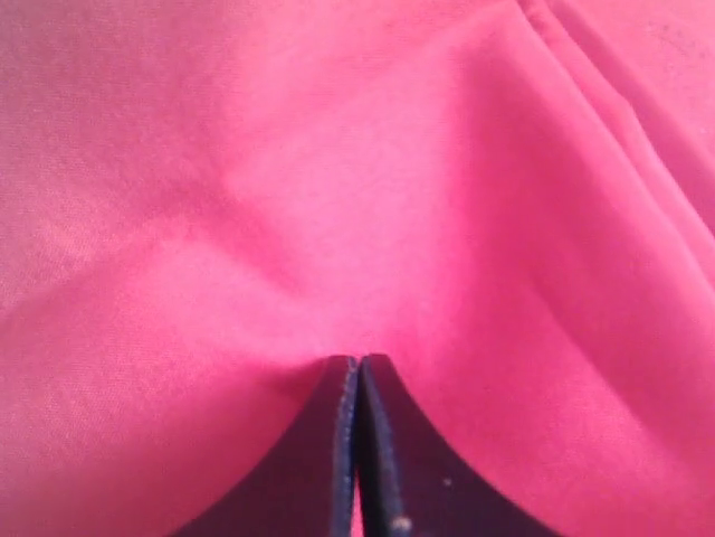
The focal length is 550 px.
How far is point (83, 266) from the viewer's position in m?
0.117

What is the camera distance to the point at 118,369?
11.7 centimetres

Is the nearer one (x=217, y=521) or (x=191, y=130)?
(x=217, y=521)

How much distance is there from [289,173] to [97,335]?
5.3cm

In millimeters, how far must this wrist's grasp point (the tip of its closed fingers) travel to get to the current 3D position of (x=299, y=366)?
16

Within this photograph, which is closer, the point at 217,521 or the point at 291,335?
the point at 217,521

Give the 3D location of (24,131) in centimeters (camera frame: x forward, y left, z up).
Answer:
(11.5, 6.9, 2.4)

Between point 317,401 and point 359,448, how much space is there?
0.64 inches

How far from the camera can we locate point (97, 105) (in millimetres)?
118

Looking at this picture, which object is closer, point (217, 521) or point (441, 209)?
point (217, 521)

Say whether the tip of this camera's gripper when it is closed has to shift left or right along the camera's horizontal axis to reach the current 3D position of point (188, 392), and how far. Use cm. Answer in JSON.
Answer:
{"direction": "left", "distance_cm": 3.7}

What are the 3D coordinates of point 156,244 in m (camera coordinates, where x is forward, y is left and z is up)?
(0.120, 0.043, 0.001)

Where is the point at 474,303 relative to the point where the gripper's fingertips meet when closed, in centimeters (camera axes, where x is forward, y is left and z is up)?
(0.8, -2.6, 2.1)

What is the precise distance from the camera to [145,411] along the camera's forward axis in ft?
0.384

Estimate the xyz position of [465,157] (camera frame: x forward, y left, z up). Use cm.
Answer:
(12.9, -2.6, 2.1)

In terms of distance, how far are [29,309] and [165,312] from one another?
0.089 feet

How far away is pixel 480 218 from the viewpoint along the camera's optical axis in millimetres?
129

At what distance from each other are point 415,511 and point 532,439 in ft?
0.220

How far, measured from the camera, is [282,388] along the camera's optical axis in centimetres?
12.1

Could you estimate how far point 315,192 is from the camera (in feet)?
0.400

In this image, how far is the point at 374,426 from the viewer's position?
0.088 m

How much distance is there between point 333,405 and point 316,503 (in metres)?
0.027

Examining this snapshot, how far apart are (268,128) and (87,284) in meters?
0.051

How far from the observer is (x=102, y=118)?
0.387 feet
